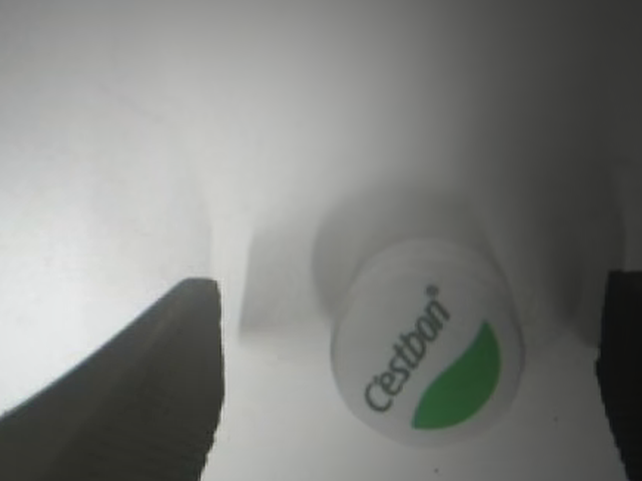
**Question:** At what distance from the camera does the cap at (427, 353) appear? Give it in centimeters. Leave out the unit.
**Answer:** 10.7

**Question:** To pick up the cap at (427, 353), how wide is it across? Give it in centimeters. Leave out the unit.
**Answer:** 2.8

